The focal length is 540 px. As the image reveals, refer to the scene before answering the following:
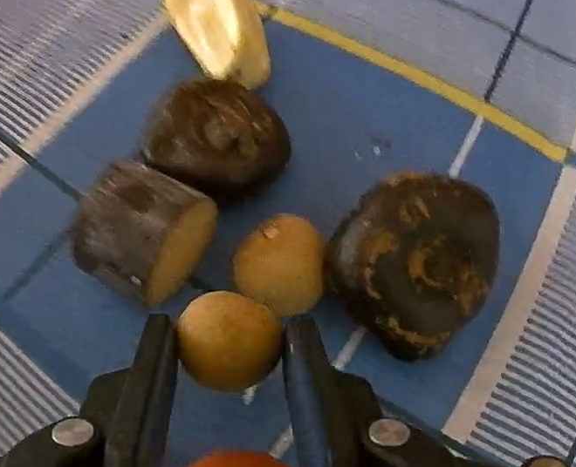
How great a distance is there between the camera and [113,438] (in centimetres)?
7.5

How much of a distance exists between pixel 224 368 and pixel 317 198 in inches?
3.02

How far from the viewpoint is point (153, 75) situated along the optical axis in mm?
195

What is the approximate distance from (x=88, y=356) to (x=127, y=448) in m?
0.08

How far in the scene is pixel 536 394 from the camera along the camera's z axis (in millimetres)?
143

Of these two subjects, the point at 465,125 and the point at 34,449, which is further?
the point at 465,125

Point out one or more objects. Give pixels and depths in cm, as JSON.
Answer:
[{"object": "small yellow-brown fruit", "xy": [228, 336], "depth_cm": 11.2}]

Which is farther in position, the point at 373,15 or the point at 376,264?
the point at 373,15

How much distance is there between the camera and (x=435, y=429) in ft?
0.46

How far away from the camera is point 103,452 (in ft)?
0.24

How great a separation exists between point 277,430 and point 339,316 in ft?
0.12

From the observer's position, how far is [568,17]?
0.672 feet

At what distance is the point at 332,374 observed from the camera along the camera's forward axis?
9.6 centimetres

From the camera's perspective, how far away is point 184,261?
14.5cm

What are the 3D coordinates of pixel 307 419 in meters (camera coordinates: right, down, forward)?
(0.004, 0.031, 0.086)

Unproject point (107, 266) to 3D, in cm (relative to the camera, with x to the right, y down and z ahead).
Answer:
(-4.7, 0.9, 13.5)

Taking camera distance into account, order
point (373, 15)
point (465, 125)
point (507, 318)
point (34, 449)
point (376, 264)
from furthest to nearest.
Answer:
point (373, 15)
point (465, 125)
point (507, 318)
point (376, 264)
point (34, 449)

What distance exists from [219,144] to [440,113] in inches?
3.25
